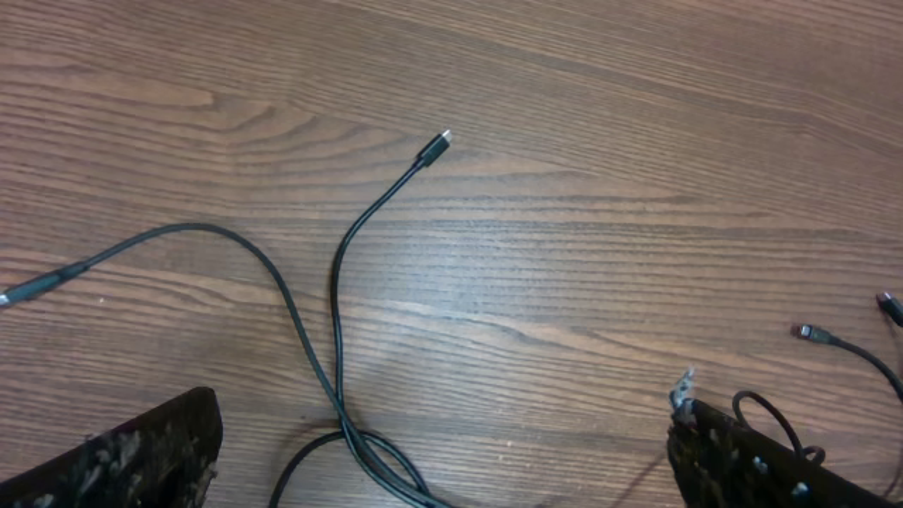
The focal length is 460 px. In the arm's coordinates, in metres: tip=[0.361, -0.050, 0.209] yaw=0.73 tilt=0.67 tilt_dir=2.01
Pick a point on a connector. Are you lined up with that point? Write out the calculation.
Connector: at (433, 148)
Where the gripper would land if lowered vertically: (379, 362)
Gap right in the image ≈ 0.033 m
Gap up in the image ≈ 0.151 m
Image right, in the arm's axes = (cos(yaw), sin(yaw)) = (cos(0.73), sin(0.73)) = (0.745, 0.667)
Image up, in the arm's axes = (-sin(yaw), cos(yaw)) = (-0.667, 0.745)
Move = gap right · image right + gap up · image up = 0.033 · (0.745, 0.667) + 0.151 · (-0.667, 0.745) = (-0.076, 0.135) m
Goal = tip + move = (0.361, -0.050) + (-0.076, 0.135) = (0.285, 0.085) m
Length of the move = √((-0.076)² + 0.135²) = 0.155 m
Lined up (within 0.02 m)? 0.155 ≥ 0.02, so no
